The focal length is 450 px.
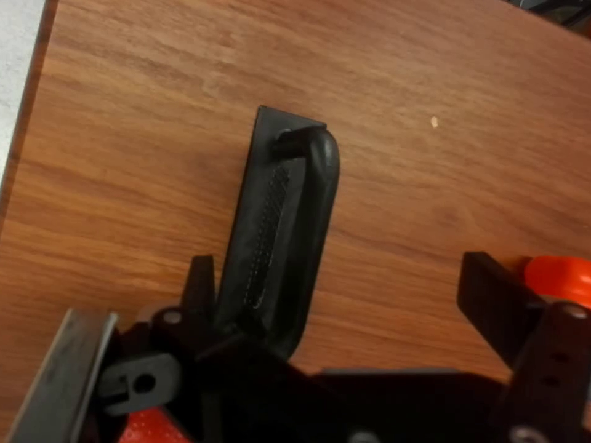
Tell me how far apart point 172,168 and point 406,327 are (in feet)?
0.49

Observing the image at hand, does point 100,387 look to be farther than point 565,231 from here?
No

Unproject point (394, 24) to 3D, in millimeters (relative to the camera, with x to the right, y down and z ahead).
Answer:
(48, -98, 228)

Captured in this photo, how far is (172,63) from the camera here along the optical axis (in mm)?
195

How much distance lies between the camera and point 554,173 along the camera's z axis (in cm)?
27.1

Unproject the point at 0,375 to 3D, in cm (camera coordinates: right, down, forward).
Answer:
(-12.6, 6.6, 18.3)

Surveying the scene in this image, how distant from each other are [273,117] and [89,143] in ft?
0.27

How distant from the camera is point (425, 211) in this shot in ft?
0.81

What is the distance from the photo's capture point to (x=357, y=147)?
229mm

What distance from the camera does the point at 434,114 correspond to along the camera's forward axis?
241mm

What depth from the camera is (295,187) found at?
21.4 centimetres

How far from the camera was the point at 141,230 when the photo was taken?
0.646 ft

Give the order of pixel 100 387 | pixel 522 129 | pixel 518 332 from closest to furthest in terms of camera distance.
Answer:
1. pixel 100 387
2. pixel 518 332
3. pixel 522 129

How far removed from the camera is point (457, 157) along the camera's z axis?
24.9 centimetres

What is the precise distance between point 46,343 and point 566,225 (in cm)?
28.4

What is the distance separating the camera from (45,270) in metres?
0.18

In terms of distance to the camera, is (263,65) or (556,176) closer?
(263,65)

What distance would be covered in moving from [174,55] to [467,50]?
0.495ft

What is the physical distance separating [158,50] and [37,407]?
15.7cm

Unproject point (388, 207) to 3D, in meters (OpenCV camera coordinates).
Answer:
(0.048, -0.007, 0.238)

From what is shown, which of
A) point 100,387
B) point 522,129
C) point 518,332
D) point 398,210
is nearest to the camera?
point 100,387

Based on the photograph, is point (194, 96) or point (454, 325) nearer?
point (194, 96)

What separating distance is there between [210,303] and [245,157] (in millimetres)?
99
